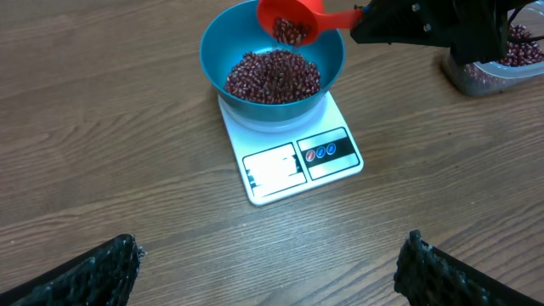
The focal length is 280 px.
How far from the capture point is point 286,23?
27.2 cm

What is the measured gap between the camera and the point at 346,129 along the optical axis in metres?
0.37

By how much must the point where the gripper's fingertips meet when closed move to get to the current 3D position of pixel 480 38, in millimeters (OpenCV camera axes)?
(133, -107, 78)

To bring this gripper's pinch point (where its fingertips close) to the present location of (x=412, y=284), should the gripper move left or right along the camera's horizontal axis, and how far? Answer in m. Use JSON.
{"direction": "right", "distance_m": 0.047}

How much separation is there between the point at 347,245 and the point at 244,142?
0.581ft

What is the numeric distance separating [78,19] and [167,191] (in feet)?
1.25

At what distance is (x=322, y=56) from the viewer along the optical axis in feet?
1.21

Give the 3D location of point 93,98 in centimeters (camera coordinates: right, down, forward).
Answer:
(-27.2, -8.4, 41.3)

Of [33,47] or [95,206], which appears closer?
[95,206]

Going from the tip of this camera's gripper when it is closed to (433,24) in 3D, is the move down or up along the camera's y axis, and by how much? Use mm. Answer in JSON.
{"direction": "up", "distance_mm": 128}

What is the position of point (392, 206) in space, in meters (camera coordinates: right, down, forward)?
(0.149, 0.065, 0.344)

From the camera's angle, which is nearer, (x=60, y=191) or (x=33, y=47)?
(x=60, y=191)

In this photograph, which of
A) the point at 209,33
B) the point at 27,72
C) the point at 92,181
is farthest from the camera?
the point at 27,72

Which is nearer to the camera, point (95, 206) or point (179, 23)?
point (95, 206)

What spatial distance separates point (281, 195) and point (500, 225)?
27.0 centimetres

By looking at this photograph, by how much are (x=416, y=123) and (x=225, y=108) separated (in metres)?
0.27

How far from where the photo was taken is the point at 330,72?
34.8 cm

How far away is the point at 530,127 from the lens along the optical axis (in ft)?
1.29

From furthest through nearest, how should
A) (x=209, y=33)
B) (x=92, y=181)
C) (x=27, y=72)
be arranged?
1. (x=27, y=72)
2. (x=92, y=181)
3. (x=209, y=33)

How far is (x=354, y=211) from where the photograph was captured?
13.42 inches

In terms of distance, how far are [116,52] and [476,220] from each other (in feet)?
1.90

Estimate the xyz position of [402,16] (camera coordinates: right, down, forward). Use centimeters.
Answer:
(10.3, -11.0, 21.9)

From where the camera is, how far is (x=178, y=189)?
1.155ft

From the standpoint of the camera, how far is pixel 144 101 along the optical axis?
0.41 metres

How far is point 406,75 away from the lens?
17.11 inches

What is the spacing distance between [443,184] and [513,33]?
0.919 ft

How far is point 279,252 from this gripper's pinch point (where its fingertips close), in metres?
0.24
